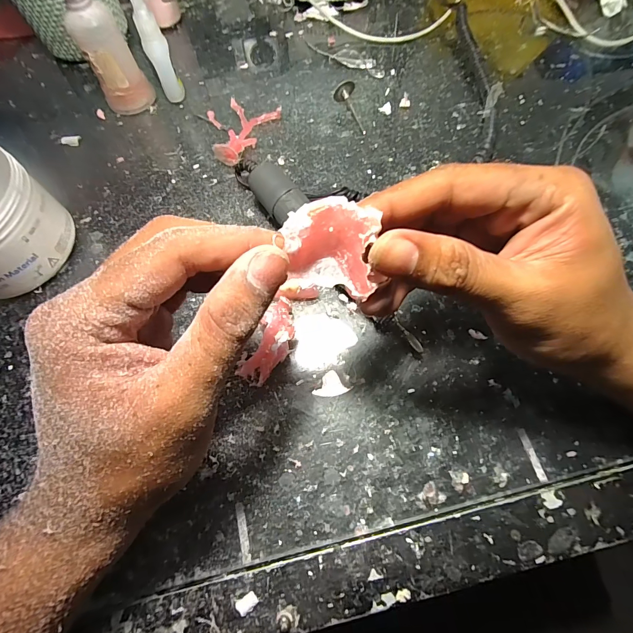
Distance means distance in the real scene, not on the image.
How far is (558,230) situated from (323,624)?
8.36 inches

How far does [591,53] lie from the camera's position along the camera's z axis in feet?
1.068

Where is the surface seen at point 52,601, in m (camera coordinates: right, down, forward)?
(-0.099, 0.107, 0.129)

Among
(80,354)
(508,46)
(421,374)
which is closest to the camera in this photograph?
(80,354)

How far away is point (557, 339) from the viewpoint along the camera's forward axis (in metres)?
0.138

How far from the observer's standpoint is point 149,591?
0.183 metres

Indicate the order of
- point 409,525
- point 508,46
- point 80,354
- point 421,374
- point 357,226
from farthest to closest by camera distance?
point 508,46
point 421,374
point 409,525
point 357,226
point 80,354

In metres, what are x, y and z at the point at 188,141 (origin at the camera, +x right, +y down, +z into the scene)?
(-0.113, -0.155, 0.306)

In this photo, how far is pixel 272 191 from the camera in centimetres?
24.5

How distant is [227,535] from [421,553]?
105 mm

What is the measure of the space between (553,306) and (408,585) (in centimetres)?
15.7

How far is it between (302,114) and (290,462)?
29.4 cm

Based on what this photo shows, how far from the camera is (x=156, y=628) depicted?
0.176 m

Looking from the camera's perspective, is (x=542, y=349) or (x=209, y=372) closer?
(x=209, y=372)

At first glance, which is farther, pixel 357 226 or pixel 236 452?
pixel 236 452

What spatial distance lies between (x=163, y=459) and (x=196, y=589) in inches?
4.47

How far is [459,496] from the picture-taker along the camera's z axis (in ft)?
0.633

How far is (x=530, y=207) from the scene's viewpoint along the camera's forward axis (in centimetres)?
13.2

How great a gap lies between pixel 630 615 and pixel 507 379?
1113 millimetres

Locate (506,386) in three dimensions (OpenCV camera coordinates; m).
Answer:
(0.118, 0.044, 0.214)

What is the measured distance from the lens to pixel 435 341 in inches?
8.88

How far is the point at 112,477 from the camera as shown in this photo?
0.118 m

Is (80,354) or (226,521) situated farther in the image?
(226,521)
